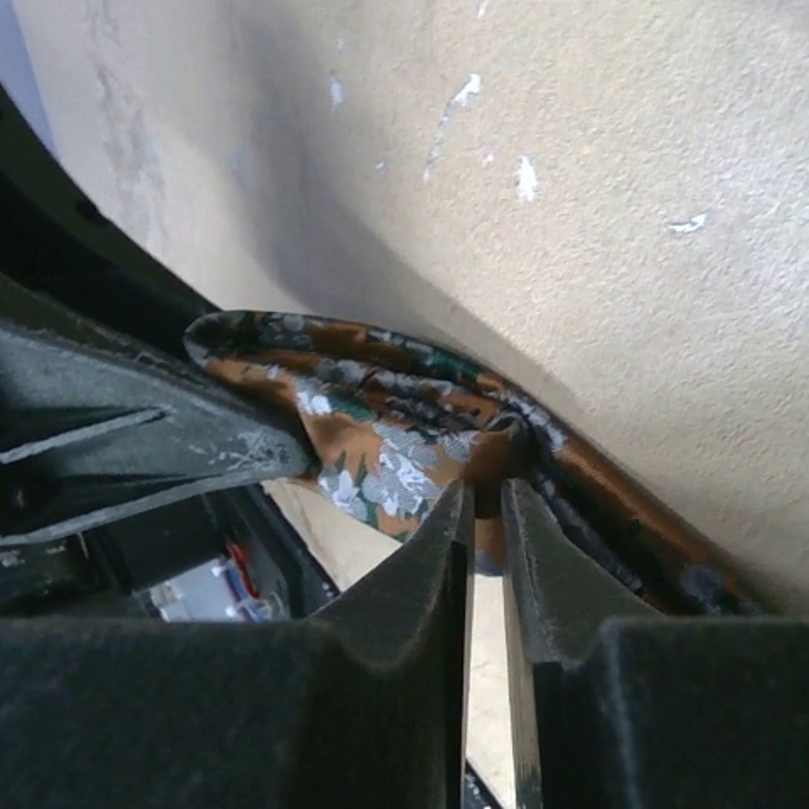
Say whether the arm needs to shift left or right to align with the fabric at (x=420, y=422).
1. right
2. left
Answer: 2
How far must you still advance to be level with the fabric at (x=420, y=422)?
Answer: 1.4 centimeters
